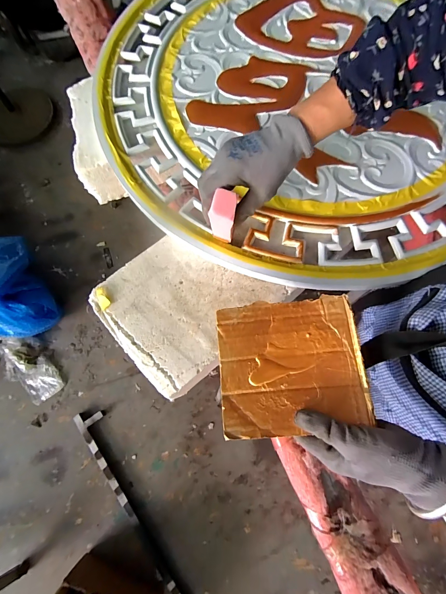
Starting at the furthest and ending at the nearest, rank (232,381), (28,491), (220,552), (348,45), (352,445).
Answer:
(28,491) > (220,552) > (348,45) > (232,381) > (352,445)

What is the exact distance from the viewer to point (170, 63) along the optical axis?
54.8cm

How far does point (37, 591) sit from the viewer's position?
1.085m

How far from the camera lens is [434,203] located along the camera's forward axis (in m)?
0.424

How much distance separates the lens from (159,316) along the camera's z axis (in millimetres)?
404

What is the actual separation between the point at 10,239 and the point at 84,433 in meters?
0.963

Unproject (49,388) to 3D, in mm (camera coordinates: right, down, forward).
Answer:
(-780, 420, 1247)

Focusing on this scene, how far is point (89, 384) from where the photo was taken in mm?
1251

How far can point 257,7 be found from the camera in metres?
0.597

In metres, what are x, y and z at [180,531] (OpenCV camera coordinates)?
(-0.166, 0.933, 1.052)

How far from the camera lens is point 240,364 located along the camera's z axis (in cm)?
31.8

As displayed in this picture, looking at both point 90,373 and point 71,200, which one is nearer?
point 90,373

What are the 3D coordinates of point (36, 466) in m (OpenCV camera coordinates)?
(-0.809, 0.741, 1.190)

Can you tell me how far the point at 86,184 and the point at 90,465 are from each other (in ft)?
3.851

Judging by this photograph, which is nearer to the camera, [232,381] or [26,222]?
[232,381]

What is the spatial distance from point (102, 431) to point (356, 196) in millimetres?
1269

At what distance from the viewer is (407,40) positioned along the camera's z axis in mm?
255

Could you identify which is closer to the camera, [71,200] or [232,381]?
[232,381]

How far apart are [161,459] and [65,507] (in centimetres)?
45.4

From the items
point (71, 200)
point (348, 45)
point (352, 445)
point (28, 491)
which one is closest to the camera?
point (352, 445)

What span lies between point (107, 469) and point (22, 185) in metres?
1.625

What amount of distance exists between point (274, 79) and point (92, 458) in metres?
1.444

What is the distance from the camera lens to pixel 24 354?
1.283m
